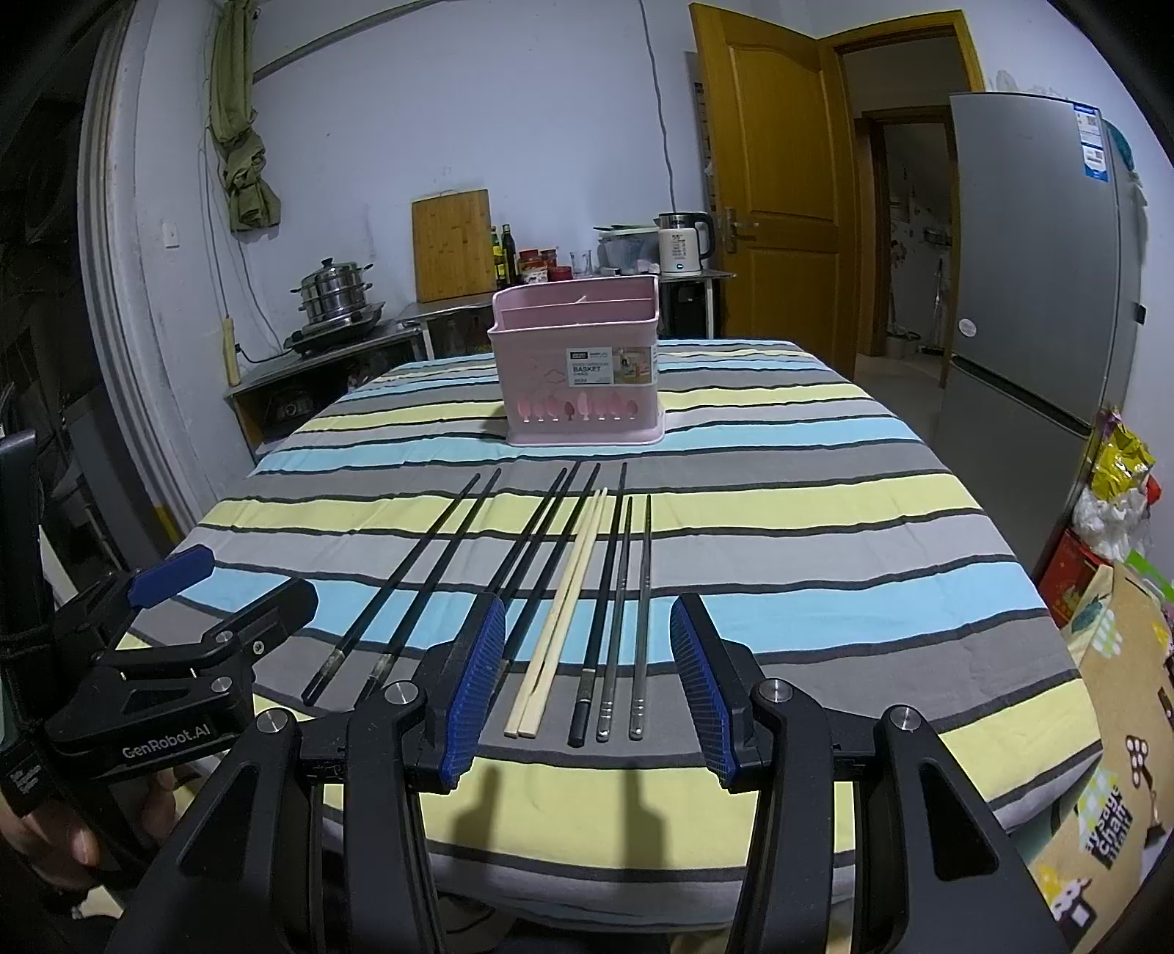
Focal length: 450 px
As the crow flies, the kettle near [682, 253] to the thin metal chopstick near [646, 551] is 1439 millimetres.
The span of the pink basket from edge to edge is 138 millimetres.
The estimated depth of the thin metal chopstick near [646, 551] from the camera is 274 millimetres.
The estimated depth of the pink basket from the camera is 360 millimetres.
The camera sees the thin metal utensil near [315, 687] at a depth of 200 millimetres.
